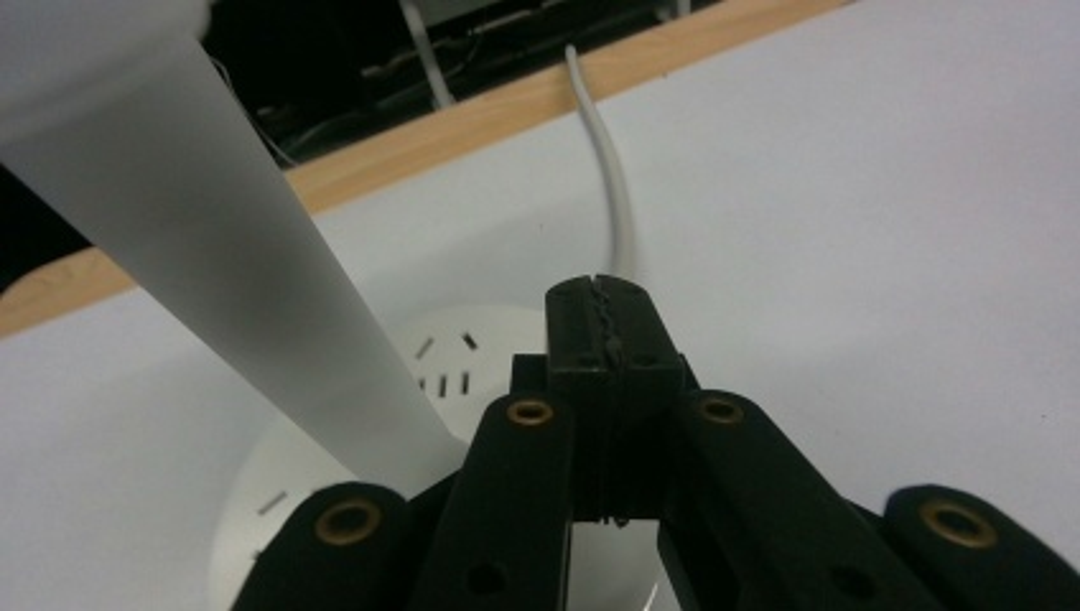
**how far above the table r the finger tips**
59 mm

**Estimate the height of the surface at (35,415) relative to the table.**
0 mm

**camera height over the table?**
149 mm

